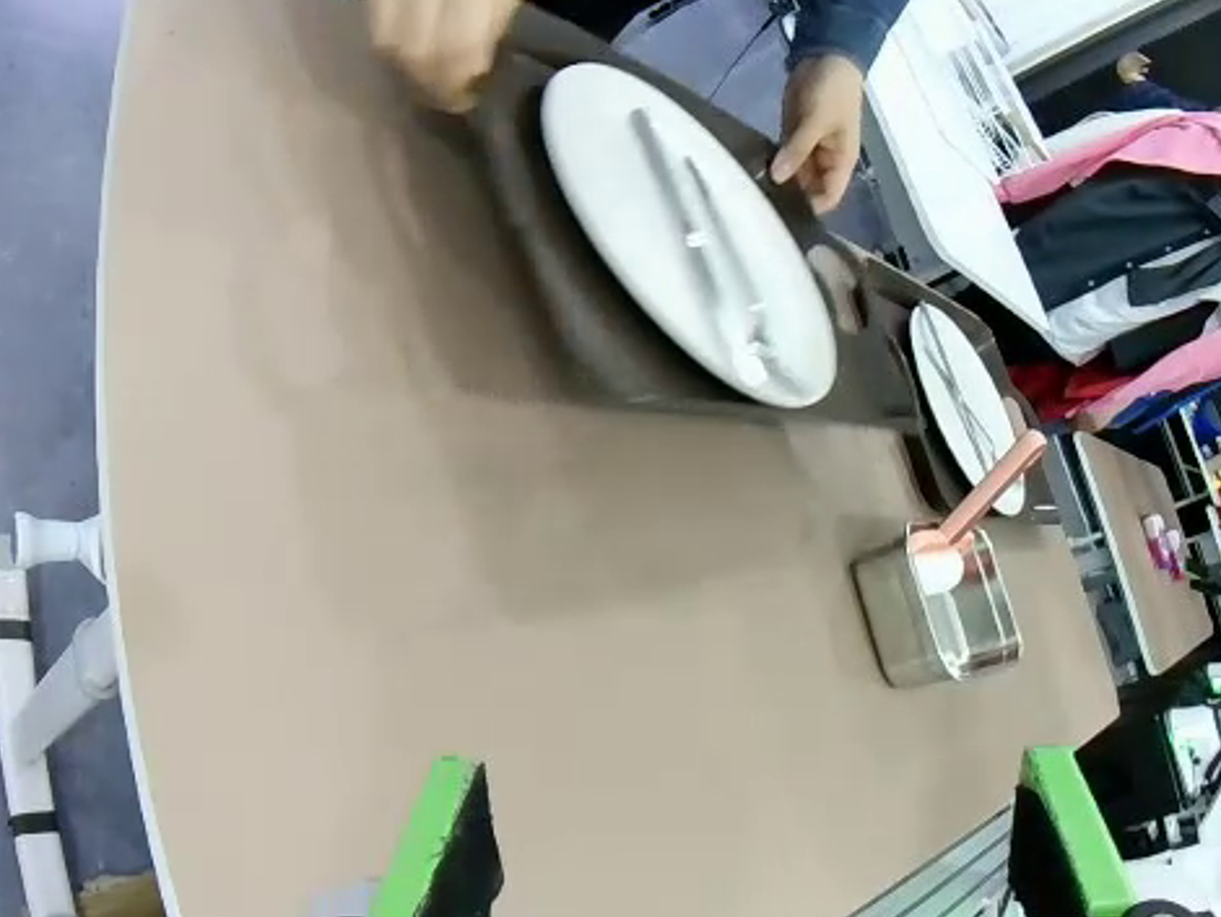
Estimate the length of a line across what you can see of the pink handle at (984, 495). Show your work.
True size ≈ 11.1 cm
Endpoints: (943, 538), (1042, 435)
Size in pixels = √((1042 − 943)² + (538 − 435)²) = 143 px
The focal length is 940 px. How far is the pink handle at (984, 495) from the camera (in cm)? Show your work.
Distance = focal length × true size / size in pixels = 940 × 11.1 / 143 = 73.0 cm
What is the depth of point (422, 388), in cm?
43.4
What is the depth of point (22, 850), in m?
0.775
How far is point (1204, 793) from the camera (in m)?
2.021
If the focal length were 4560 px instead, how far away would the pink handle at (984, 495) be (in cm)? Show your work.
Distance = focal length × true size / size in pixels = 4560 × 11.1 / 143 = 354.0 cm
